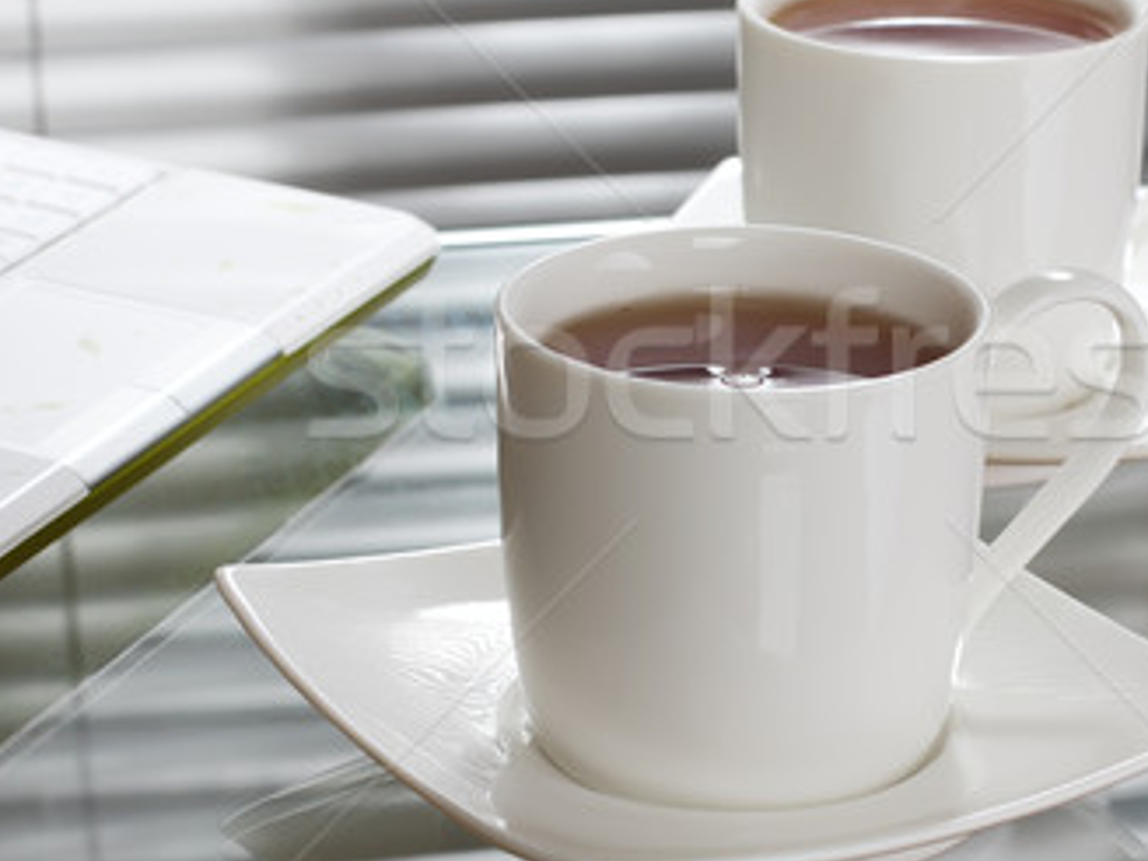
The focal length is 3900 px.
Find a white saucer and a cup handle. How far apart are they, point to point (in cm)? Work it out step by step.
White saucer: at (519, 803), depth ~ 61.9 cm
Cup handle: at (1083, 432), depth ~ 66.7 cm
Difference in the image plane ~ 11.0 cm
Depth difference = 66.7 - 61.9 = 4.8 cm
Distance = sqrt(difference in the image plane**2 + depth difference**2) = sqrt(11.0**2 + 4.8**2) = 12.0 cm
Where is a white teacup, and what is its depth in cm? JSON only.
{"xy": [757, 509], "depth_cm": 60.2}
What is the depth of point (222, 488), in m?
0.746
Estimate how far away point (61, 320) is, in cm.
73.8
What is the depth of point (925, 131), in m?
0.734
